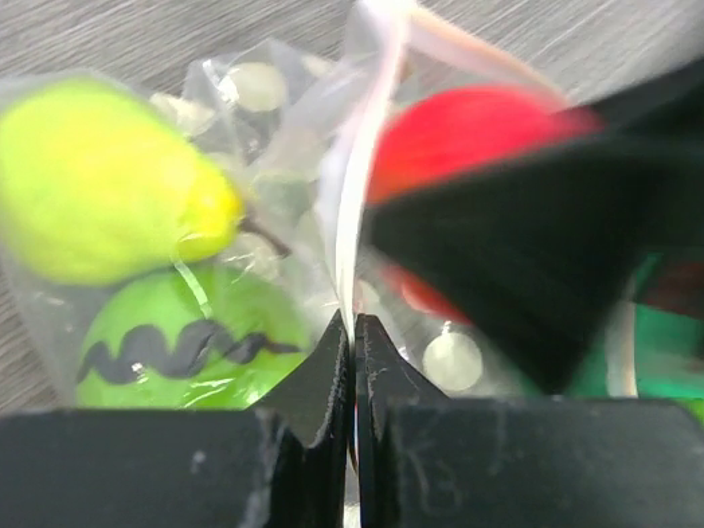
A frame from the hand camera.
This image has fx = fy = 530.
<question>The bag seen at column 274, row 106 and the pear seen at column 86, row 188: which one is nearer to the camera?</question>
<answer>The pear</answer>
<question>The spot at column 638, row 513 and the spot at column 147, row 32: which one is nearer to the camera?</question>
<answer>The spot at column 638, row 513</answer>
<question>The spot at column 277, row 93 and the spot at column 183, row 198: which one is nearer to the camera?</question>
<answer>The spot at column 183, row 198</answer>
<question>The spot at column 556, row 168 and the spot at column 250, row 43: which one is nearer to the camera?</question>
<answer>The spot at column 556, row 168</answer>
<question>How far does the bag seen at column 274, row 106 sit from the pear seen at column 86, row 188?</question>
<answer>108 millimetres</answer>
